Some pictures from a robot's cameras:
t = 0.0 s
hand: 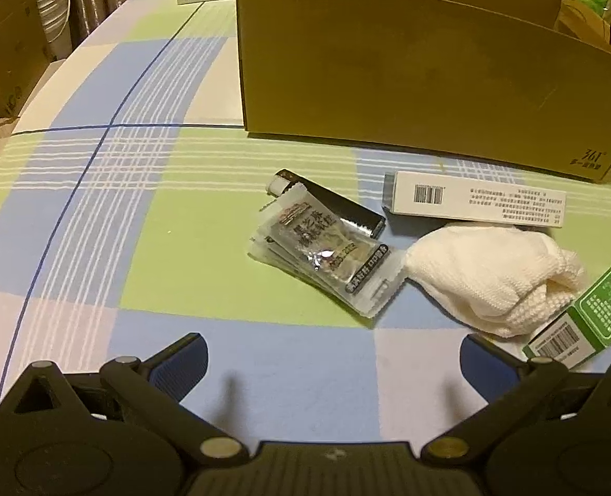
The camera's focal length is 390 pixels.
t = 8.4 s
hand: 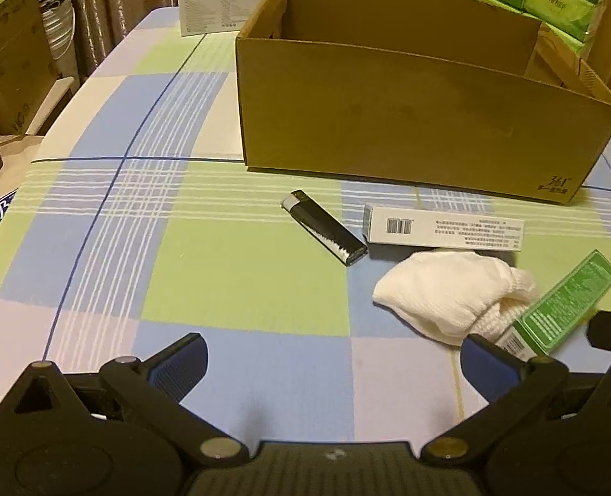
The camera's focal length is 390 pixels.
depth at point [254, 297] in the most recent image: 27 cm
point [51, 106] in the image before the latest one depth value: 33 cm
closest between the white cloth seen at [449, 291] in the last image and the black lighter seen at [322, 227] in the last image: The white cloth
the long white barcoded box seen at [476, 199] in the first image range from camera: 22 cm
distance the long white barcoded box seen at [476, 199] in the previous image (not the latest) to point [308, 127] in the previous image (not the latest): 14 cm
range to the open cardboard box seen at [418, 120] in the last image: 29 cm
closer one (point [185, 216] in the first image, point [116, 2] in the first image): Point [185, 216] in the first image
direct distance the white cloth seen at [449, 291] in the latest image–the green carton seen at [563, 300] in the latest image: 8 cm
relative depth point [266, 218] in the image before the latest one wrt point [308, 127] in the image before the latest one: -6 cm
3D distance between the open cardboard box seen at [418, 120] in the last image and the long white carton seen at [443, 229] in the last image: 9 cm
